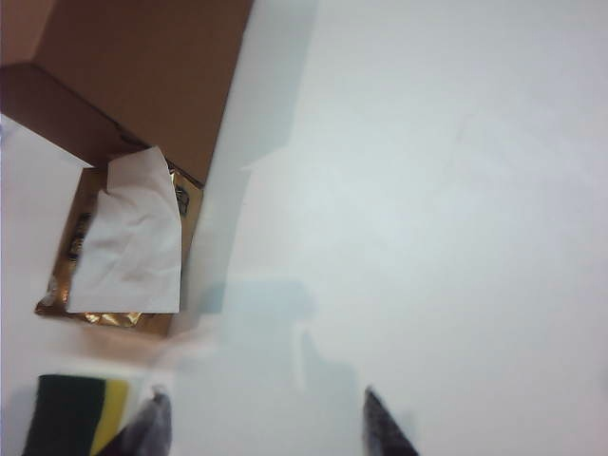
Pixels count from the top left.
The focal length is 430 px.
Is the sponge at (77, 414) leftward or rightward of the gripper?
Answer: left
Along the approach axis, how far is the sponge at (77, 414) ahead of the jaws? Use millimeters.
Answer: 146 mm
